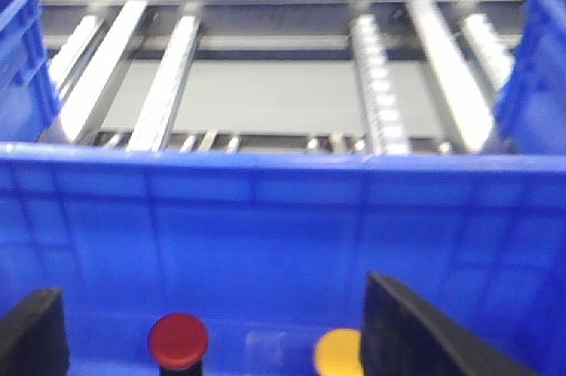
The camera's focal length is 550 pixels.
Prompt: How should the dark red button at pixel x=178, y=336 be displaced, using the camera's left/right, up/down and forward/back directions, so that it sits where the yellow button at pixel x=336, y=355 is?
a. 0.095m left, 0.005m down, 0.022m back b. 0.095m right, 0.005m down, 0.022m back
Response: b. 0.095m right, 0.005m down, 0.022m back

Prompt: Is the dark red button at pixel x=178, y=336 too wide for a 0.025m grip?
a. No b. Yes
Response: b. Yes

